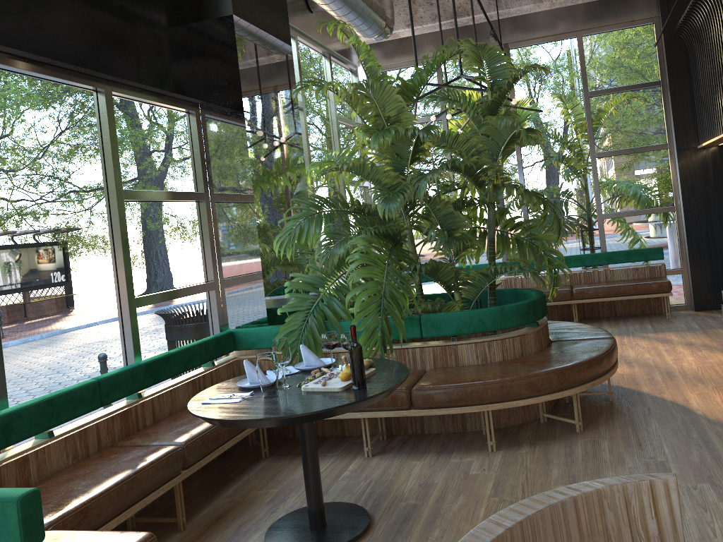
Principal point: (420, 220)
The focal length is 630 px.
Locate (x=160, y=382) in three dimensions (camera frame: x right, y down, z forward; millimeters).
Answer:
(-1765, 1098, 4249)

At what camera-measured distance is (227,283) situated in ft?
16.2

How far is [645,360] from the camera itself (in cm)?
578

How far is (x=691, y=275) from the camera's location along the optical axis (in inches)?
309

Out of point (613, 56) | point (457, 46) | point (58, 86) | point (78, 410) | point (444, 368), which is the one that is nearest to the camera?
point (78, 410)

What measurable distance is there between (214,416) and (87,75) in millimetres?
2333

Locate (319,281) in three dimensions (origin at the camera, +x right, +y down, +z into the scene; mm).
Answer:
(-774, 465, 4767)

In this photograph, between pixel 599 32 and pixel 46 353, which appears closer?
pixel 46 353

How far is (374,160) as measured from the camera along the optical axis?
5.46 meters

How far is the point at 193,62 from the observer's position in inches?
189

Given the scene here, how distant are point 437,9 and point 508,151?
6.96 feet

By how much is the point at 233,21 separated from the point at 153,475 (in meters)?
3.32

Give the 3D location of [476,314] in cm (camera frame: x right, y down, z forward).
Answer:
(39, 66, 439)

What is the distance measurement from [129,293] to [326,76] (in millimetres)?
4535

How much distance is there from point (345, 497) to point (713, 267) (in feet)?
19.6

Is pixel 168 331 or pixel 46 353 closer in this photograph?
pixel 46 353

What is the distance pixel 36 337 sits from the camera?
3341 mm

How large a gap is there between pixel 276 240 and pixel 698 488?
3228mm

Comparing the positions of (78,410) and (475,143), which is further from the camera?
(475,143)

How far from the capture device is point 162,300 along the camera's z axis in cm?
427

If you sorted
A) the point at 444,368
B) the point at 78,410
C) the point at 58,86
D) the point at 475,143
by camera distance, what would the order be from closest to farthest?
the point at 78,410 < the point at 58,86 < the point at 444,368 < the point at 475,143

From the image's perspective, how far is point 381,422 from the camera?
454 centimetres

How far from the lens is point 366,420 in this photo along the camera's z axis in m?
4.12
